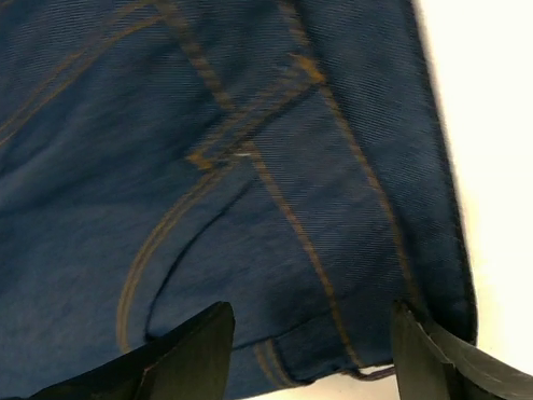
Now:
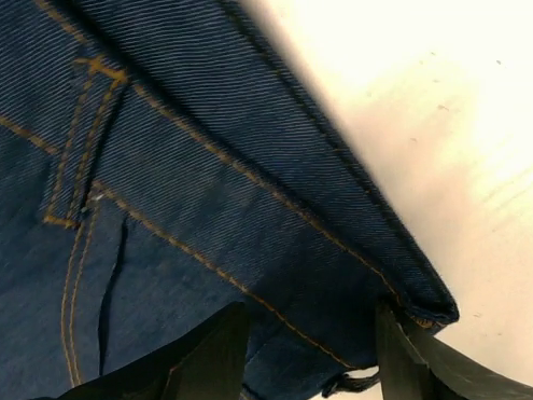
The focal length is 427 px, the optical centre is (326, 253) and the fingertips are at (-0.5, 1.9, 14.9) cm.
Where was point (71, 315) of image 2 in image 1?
[158, 242]
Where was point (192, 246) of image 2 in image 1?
[298, 217]
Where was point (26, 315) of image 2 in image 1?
[115, 230]
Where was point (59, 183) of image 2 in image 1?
[223, 134]
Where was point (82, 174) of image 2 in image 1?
[246, 133]
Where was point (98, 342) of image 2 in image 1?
[167, 273]
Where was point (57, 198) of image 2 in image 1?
[214, 144]
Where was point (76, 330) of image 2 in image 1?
[154, 257]
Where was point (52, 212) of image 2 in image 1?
[202, 153]
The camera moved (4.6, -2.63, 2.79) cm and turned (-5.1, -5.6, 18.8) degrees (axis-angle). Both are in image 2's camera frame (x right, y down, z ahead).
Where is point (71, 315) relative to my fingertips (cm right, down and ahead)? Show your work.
Match in image 1: (158, 242)
Lens distortion: small
Without the rotation = (158, 242) rotated by (5.1, 5.6, -18.8) degrees = (203, 252)
Disparity in x = 203 - 71 = 132 px
Pixels from centre = 203 - 326 = -123 px
Depth = (focal length * move right - pixels from centre * move ahead) / disparity = (427 * 4.6 - (-123) * 2.79) / 132 = (1964.2 - (-343.17)) / 132 = 2307.37 / 132 = 17.5 cm
Right of the camera = (x - centre x) * depth / focal length = (71 - 326) * 17.5 / 427 = -10.5 cm
Down from the camera = (y - centre y) * depth / focal length = (315 - 253) * 17.5 / 427 = 2.5 cm
Offset = (right, down, depth) - fingertips = (-10.5, 2.5, 17.5) - (-0.5, 1.9, 14.9) = (-10.0, 0.6, 2.6) cm
Between the fingers? no
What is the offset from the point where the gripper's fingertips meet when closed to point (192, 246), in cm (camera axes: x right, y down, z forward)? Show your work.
Match in image 1: (298, 217)
Lens distortion: small
Without the rotation = (298, 217) rotated by (5.1, 5.6, -18.8) degrees = (323, 183)
Disparity in x = 323 - 192 = 131 px
Pixels from centre = 323 - 326 = -3 px
Depth = (focal length * move right - pixels from centre * move ahead) / disparity = (427 * 4.6 - (-3) * 2.79) / 131 = (1964.2 - (-8.37)) / 131 = 1972.57 / 131 = 15.1 cm
Right of the camera = (x - centre x) * depth / focal length = (192 - 326) * 15.1 / 427 = -4.7 cm
Down from the camera = (y - centre y) * depth / focal length = (246 - 253) * 15.1 / 427 = -0.2 cm
Offset = (right, down, depth) - fingertips = (-4.7, -0.2, 15.1) - (-0.5, 1.9, 14.9) = (-4.2, -2.1, 0.2) cm
Between the fingers? no
